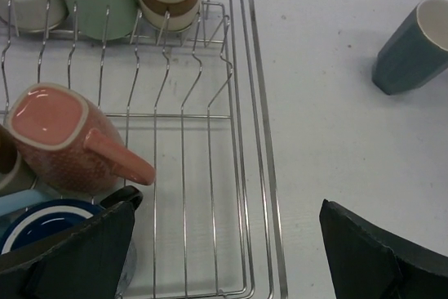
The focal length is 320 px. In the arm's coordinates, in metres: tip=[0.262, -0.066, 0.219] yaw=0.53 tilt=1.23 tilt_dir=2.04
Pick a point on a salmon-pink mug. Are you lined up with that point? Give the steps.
Salmon-pink mug: pixel (65, 138)
Spot straight below the gripper: (195, 267)
Offset right in the picture ≈ -0.104 m
Offset up in the picture ≈ 0.072 m
Picture right, in the arm's axes = (cos(yaw), sin(yaw)) = (cos(0.53), sin(0.53)) = (0.863, 0.506)
Picture up, in the arm's axes = (-sin(yaw), cos(yaw)) = (-0.506, 0.863)
Move = offset right × picture right + offset up × picture up = -0.104 × (0.863, 0.506) + 0.072 × (-0.506, 0.863) = (-0.126, 0.010) m
Goal = tip + move = (0.262, -0.066) + (-0.126, 0.010) = (0.136, -0.056) m
Length of the move = √((-0.126)² + 0.010²) = 0.126 m
Lined up (within 0.02 m)? 0.126 ≥ 0.02, so no
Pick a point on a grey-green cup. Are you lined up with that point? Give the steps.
Grey-green cup: pixel (438, 33)
Spot straight below the gripper: (195, 267)
Offset right in the picture ≈ 0.280 m
Offset up in the picture ≈ 0.276 m
Picture right, in the arm's axes = (cos(yaw), sin(yaw)) = (cos(0.53), sin(0.53)) = (0.863, 0.506)
Picture up, in the arm's axes = (-sin(yaw), cos(yaw)) = (-0.506, 0.863)
Move = offset right × picture right + offset up × picture up = 0.280 × (0.863, 0.506) + 0.276 × (-0.506, 0.863) = (0.102, 0.380) m
Goal = tip + move = (0.262, -0.066) + (0.102, 0.380) = (0.364, 0.314) m
Length of the move = √(0.102² + 0.380²) = 0.393 m
Lined up (within 0.02 m)? 0.393 ≥ 0.02, so no
